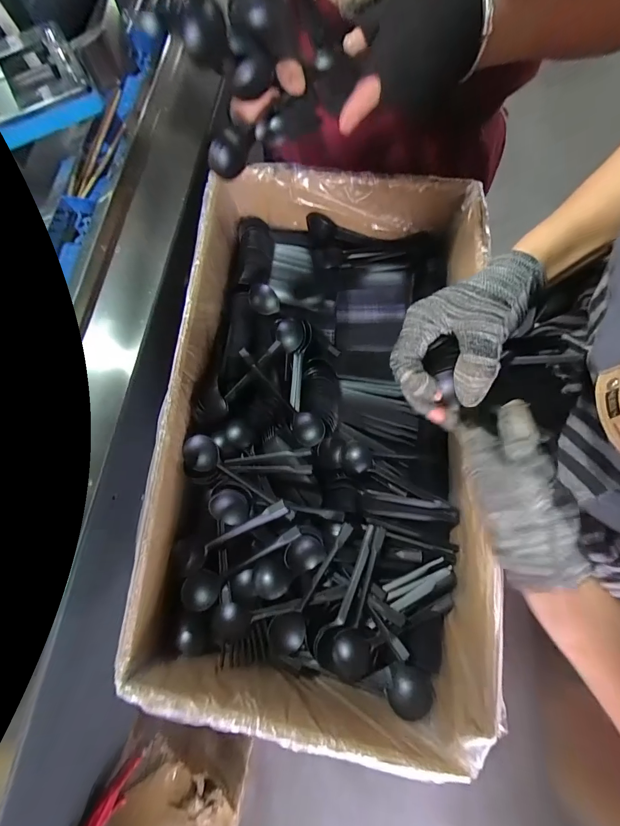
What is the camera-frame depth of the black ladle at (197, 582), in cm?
36.0
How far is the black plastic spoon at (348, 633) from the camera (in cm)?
35.9
